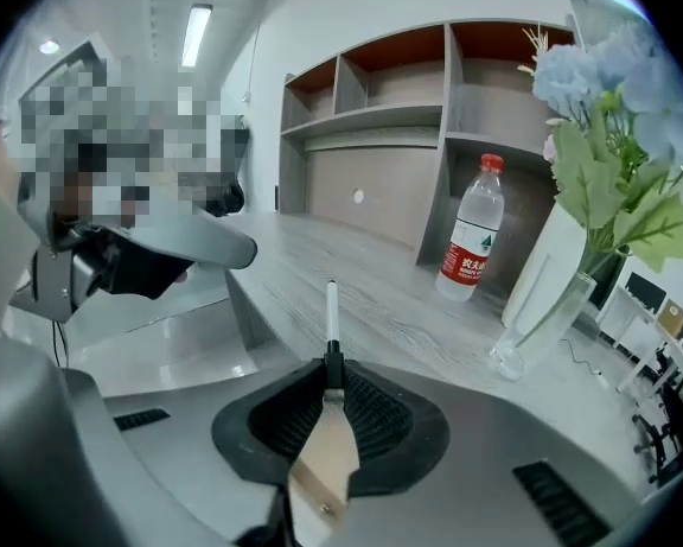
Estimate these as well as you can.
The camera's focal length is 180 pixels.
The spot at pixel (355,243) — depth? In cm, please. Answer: 46.1cm.
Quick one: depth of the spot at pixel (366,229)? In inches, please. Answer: 24.1in.
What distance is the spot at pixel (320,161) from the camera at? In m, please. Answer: 0.663m.
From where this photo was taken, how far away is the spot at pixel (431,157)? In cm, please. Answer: 39.4cm.
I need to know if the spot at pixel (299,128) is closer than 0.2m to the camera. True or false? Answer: False.
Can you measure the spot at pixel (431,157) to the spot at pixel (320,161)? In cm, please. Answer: 44.5cm.
